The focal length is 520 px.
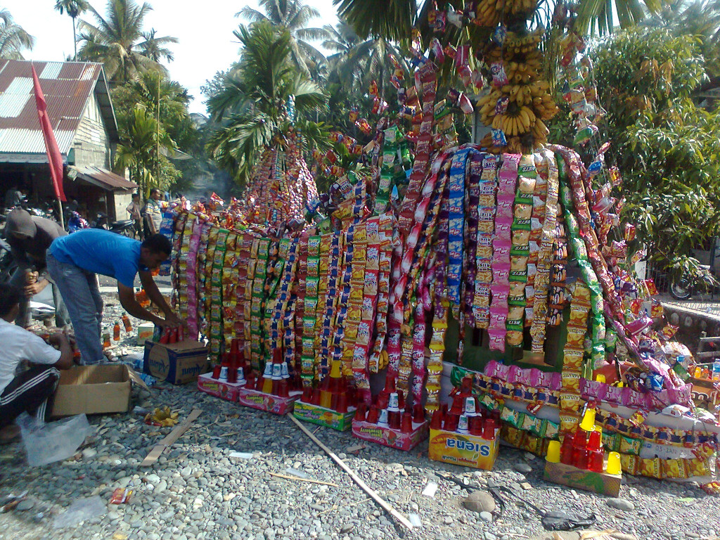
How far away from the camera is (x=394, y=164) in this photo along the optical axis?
15.1 ft

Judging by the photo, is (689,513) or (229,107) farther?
(229,107)

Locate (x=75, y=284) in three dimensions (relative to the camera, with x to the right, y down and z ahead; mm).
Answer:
(-2411, 122, 4441)

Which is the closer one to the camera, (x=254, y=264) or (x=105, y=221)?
(x=254, y=264)

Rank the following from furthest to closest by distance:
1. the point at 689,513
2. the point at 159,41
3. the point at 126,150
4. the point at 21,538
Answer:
the point at 159,41
the point at 126,150
the point at 689,513
the point at 21,538

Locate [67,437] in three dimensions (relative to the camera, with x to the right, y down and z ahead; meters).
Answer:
(-2.00, 1.15, 3.58)

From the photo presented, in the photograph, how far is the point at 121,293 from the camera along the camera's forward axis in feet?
14.1

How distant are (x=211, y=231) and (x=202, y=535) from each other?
3024 mm

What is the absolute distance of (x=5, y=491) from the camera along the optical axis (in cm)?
309

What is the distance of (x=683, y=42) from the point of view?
30.1 feet

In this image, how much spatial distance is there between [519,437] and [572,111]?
259cm

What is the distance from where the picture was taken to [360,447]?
3779 mm

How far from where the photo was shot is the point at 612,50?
9547 mm

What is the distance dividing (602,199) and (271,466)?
10.3 ft

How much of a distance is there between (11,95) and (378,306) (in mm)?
16019

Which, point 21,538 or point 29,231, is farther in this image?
point 29,231

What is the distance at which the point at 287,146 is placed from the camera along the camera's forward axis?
1138 centimetres

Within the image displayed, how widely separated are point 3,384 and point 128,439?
89 cm

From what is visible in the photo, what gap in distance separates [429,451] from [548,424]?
872mm

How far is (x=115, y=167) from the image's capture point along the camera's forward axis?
65.9 feet

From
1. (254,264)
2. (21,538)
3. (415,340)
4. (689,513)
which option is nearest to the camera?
(21,538)

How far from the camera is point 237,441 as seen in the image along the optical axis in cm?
379

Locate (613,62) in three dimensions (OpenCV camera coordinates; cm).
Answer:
(465, -381, 962)
